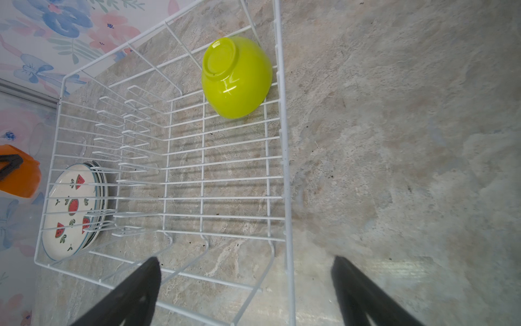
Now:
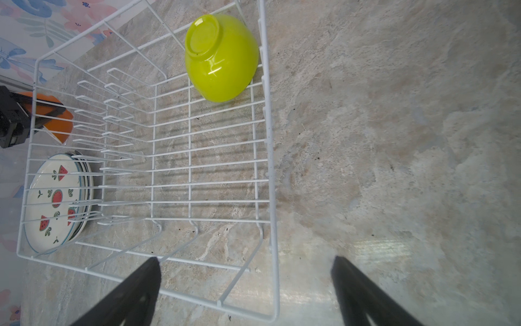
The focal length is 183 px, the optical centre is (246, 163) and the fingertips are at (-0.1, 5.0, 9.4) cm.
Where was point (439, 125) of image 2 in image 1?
[459, 147]
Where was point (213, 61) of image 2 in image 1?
[229, 80]
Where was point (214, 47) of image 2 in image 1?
[230, 68]
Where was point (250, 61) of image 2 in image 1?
[263, 81]
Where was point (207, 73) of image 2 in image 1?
[222, 91]
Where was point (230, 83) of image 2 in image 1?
[244, 101]
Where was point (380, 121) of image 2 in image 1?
[396, 141]
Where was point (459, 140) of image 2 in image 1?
[481, 163]
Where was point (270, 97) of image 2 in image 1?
[285, 116]
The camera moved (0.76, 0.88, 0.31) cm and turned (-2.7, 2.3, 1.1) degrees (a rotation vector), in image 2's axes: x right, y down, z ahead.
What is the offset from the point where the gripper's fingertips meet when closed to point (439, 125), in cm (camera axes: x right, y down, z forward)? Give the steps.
In image 1: (459, 147)
Lens distortion: small, but non-square pixels can throw off triangulation
Depth by eye ≈ 19.4 cm
Right of the camera ≈ 20.5 cm
Down from the camera ≈ -3.8 cm
Offset = (right, down, depth) - fingertips = (20.5, -3.8, 19.4) - (-0.1, 5.0, 9.4) = (20.6, -8.8, 10.0) cm
Between the fingers? no
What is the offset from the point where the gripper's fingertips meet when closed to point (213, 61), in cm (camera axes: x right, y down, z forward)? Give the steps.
In image 1: (229, 80)
Lens distortion: small
Without the rotation = (229, 80) rotated by (2.7, -2.3, -1.1) degrees = (219, 69)
Disparity in y = 69 - 61 = 8 px, too small to triangulate
Depth by eye ≈ 22.9 cm
Right of the camera ≈ -4.1 cm
Down from the camera ≈ -12.0 cm
Offset = (right, down, depth) - fingertips = (-4.1, -12.0, 22.9) - (-0.1, 5.0, 9.4) = (-4.0, -17.0, 13.5) cm
Between the fingers? no
